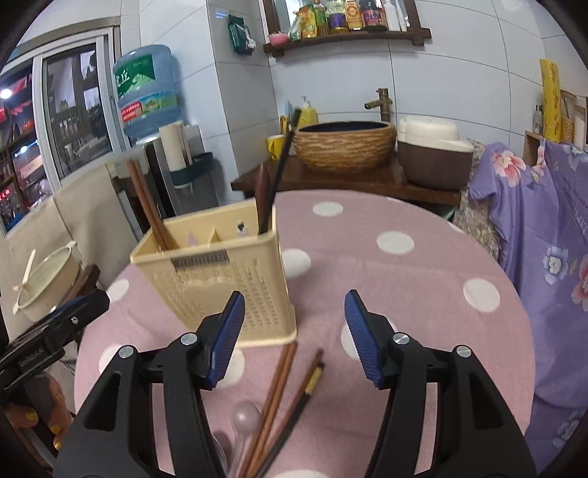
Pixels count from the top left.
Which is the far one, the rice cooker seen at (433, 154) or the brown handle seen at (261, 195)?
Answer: rice cooker
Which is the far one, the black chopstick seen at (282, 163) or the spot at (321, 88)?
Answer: spot at (321, 88)
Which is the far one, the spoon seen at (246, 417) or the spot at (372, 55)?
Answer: spot at (372, 55)
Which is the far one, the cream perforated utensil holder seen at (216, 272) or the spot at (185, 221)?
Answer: spot at (185, 221)
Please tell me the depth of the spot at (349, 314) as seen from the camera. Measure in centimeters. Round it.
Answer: 11
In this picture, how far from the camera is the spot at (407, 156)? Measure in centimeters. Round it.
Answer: 52
